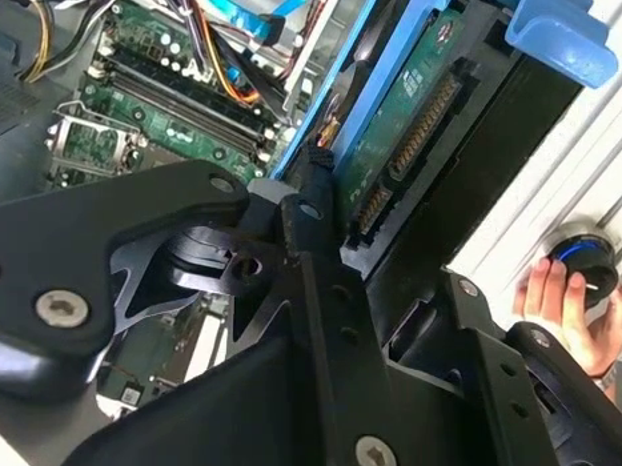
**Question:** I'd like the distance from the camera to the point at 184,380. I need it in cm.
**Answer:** 46.5 centimetres from the camera.

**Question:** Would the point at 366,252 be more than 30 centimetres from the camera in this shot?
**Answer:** No

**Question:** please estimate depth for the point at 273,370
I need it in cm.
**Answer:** It's roughly 7.8 centimetres from the lens.

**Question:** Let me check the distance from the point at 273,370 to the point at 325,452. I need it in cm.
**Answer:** It comes to 1.9 centimetres.

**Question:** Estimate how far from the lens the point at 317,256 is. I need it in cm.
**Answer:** Maybe 9.8 centimetres.

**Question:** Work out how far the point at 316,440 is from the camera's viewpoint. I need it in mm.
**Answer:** Roughly 65 millimetres from the viewpoint.

